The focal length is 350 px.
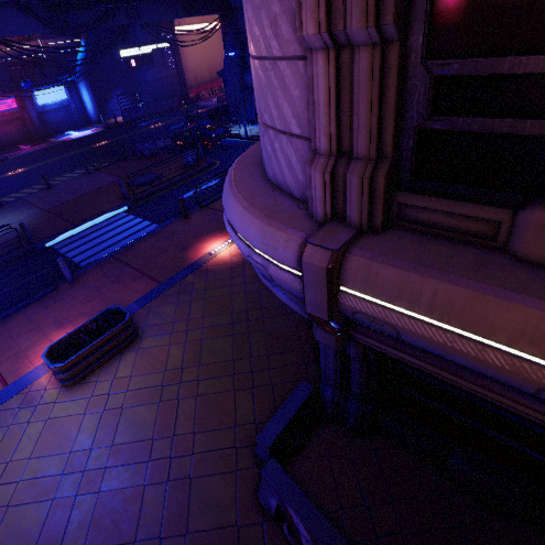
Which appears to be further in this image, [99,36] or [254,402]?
[99,36]

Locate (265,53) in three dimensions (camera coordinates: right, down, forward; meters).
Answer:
(-0.10, -3.13, 4.77)

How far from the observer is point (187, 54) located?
4272cm

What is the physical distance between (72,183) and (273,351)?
2008cm

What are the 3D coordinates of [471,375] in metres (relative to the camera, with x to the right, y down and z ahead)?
(2.36, 1.21, 4.41)

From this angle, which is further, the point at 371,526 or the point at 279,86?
the point at 371,526

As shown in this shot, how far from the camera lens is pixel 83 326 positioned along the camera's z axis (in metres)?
9.61

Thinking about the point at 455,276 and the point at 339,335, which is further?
the point at 339,335

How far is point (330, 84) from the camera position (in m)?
3.89

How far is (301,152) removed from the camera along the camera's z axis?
500 cm

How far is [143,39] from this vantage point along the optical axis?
122 feet

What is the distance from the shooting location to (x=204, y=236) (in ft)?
47.7

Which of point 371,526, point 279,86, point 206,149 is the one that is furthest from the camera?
point 206,149

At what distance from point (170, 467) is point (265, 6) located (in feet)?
26.5

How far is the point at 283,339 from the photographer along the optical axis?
9.55 m

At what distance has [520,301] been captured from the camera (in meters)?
3.37

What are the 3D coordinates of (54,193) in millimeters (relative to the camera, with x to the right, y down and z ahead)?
(-13573, -4971, 21032)

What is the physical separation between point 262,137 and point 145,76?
134 ft

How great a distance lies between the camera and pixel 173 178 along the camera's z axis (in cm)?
2062

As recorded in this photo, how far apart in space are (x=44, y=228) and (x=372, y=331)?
17699 mm

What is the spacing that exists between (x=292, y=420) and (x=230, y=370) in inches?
99.7

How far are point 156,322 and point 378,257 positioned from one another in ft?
26.9

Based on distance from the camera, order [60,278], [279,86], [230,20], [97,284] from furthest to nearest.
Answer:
[230,20] → [60,278] → [97,284] → [279,86]
